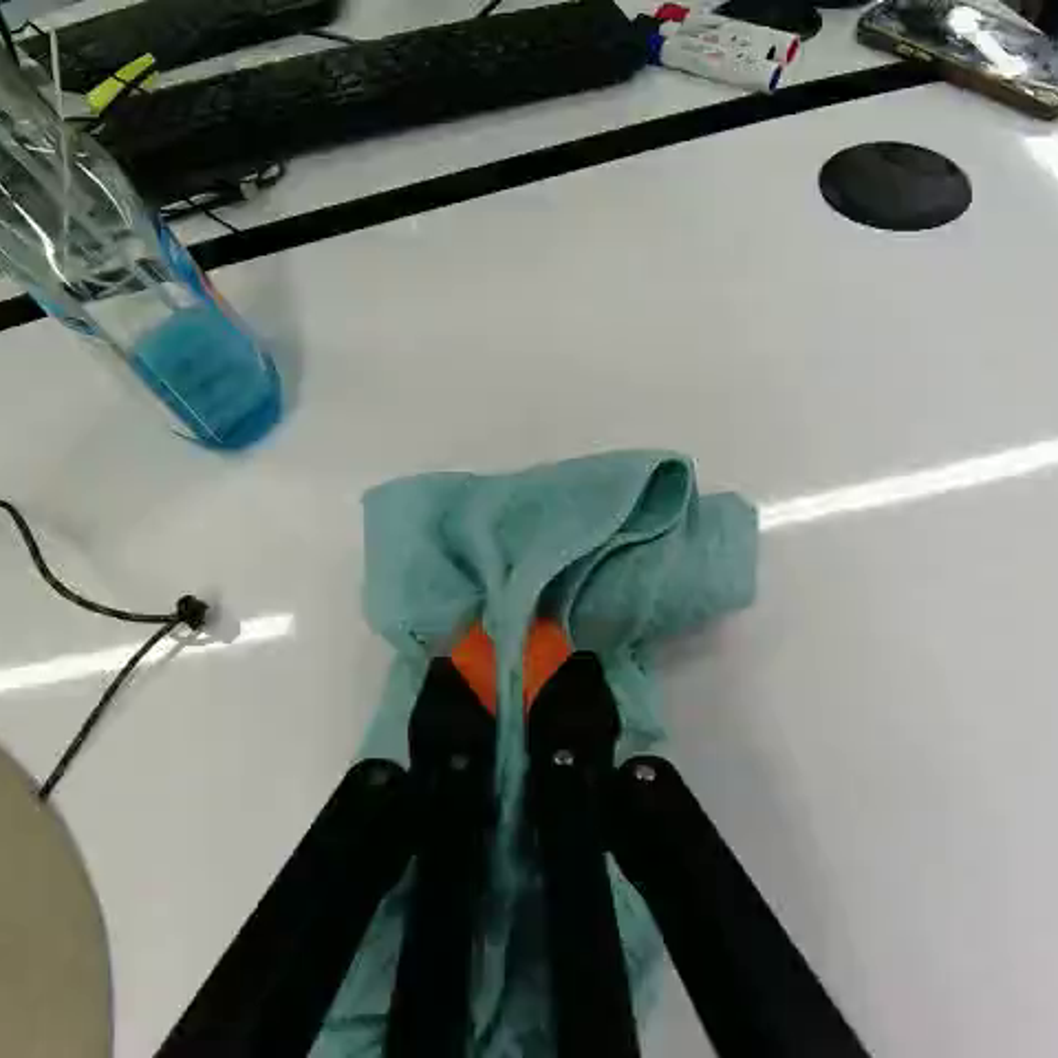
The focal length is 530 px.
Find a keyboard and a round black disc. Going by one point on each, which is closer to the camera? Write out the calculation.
Keyboard: pixel (380, 100), depth ~ 40.0 cm
Round black disc: pixel (895, 186), depth ~ 33.1 cm
Compare the depths: 33.1 < 40.0
Closer: round black disc
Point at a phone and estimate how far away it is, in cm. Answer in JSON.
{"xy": [984, 49], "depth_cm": 35.8}
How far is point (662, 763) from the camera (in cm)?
12.5
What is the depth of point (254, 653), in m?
0.257
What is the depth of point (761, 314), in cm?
30.4
